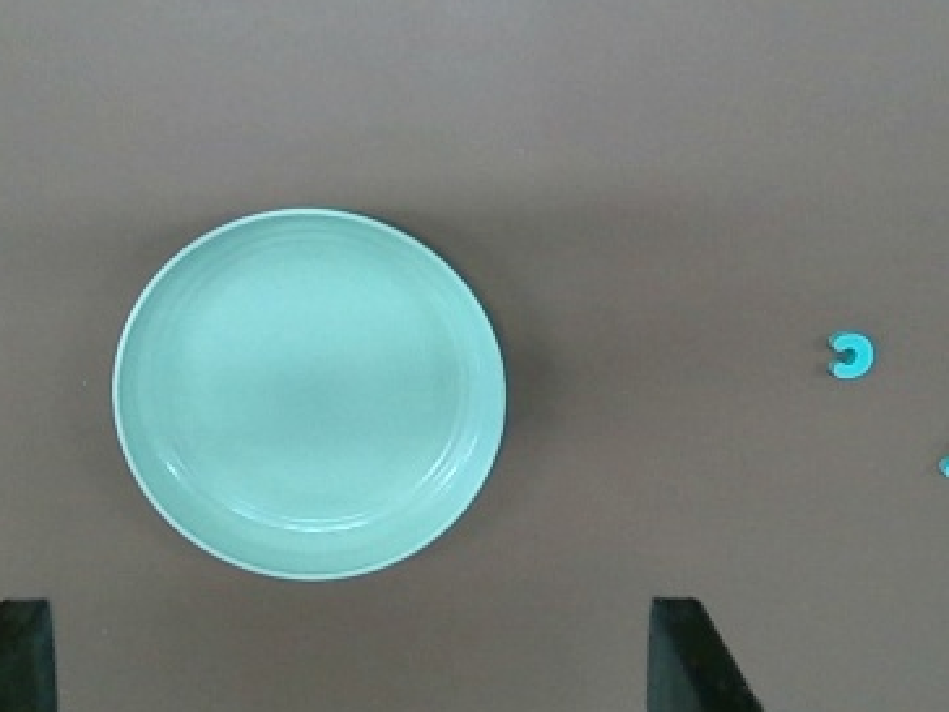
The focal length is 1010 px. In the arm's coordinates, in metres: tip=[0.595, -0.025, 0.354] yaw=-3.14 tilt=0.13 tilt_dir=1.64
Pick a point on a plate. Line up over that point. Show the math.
Plate: pixel (308, 369)
Spot straight below the gripper: (390, 205)
Offset right in the image ≈ -0.045 m
Offset up in the image ≈ -0.084 m
Image right, in the arm's axes = (cos(yaw), sin(yaw)) = (cos(-3.14), sin(-3.14)) = (-1.000, -0.002)
Image up, in the arm's axes = (-sin(yaw), cos(yaw)) = (0.002, -1.000)
Move = offset right * image right + offset up * image up = -0.045 * (-1.000, -0.002) + (-0.084) * (0.002, -1.000) = (0.045, 0.084) m
Target = tip + move = (0.595, -0.025) + (0.045, 0.084) = (0.640, 0.059) m
Length of the move = sqrt(0.045^2 + 0.084^2) = 0.095 m
Lined up to begin with (within 0.02 m)? 0.095 >= 0.02, so no
